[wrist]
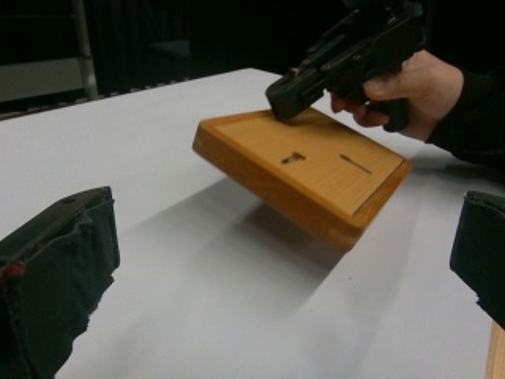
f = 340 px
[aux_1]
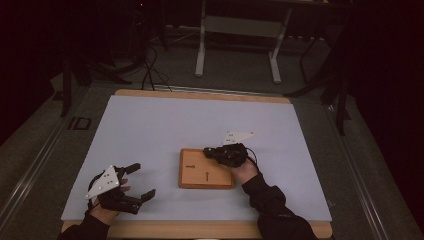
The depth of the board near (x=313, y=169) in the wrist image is 21.5 centimetres.
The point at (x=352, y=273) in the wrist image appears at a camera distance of 22.3 centimetres.
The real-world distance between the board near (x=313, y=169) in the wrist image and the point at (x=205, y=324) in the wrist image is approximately 11.0 centimetres.
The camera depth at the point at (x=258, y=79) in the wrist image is 67.7 centimetres.
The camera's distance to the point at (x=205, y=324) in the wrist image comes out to 18.0 centimetres.
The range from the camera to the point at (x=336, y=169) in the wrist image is 22.7 centimetres.
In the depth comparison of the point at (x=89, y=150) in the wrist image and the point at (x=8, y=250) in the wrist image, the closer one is the point at (x=8, y=250) in the wrist image.
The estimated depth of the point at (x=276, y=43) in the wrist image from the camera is 94.3 centimetres.
